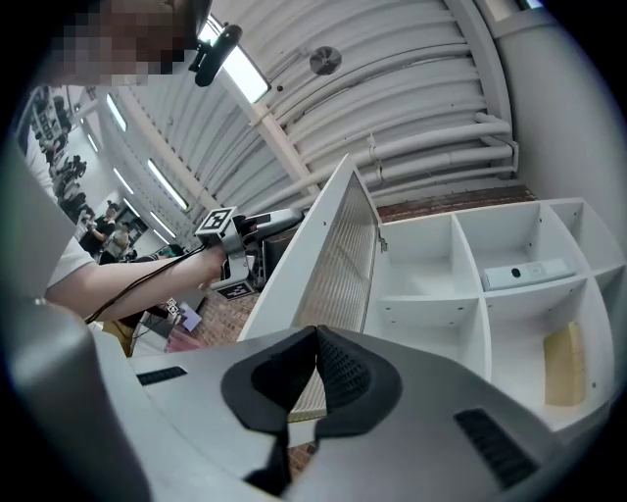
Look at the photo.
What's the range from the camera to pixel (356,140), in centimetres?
123.4 centimetres
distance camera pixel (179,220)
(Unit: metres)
3.527 metres
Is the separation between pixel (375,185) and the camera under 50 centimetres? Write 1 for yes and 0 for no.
0
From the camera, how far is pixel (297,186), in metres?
1.395 metres
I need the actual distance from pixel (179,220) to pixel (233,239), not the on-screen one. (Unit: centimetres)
524.7 centimetres
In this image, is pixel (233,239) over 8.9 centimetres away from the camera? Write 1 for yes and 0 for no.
1
